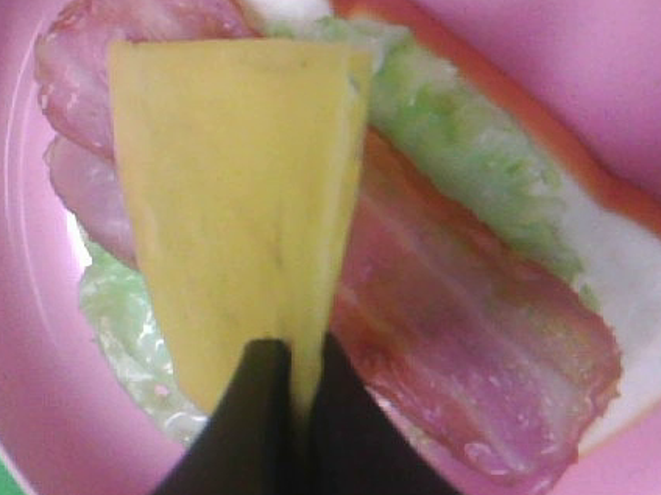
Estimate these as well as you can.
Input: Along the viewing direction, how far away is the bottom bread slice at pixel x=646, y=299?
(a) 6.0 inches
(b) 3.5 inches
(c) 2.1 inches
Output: a
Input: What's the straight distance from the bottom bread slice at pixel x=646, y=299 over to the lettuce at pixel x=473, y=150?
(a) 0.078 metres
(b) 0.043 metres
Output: b
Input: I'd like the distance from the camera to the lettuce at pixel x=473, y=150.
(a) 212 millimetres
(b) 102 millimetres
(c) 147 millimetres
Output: c
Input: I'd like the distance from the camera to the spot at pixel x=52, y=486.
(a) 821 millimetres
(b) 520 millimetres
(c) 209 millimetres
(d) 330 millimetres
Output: c
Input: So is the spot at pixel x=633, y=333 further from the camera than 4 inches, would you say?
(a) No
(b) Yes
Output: b
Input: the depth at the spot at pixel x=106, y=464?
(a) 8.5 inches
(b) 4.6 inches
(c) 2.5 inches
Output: a
